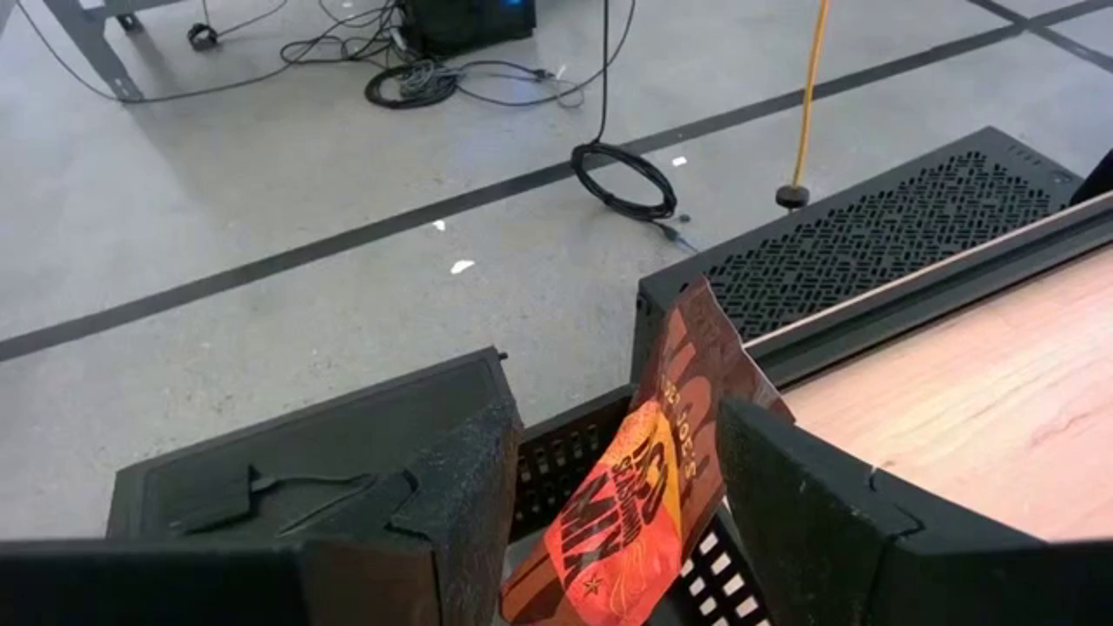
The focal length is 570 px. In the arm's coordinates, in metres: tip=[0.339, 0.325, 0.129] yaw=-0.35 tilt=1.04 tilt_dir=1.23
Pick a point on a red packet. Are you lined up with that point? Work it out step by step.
Red packet: pixel (646, 480)
Where the gripper would land if lowered straight down: (598, 539)
Gap right in the image ≈ 0.013 m
Gap up in the image ≈ 0.012 m
Image right, in the arm's axes = (cos(yaw), sin(yaw)) = (cos(-0.35), sin(-0.35)) = (0.939, -0.343)
Image up, in the arm's axes = (-sin(yaw), cos(yaw)) = (0.343, 0.939)
Move = gap right * image right + gap up * image up = 0.013 * (0.939, -0.343) + 0.012 * (0.343, 0.939) = (0.016, 0.007) m
Goal = tip + move = (0.339, 0.325) + (0.016, 0.007) = (0.355, 0.332) m
Length of the move = sqrt(0.016^2 + 0.007^2) = 0.017 m
Lined up (within 0.02 m)? 0.017 < 0.02, so yes
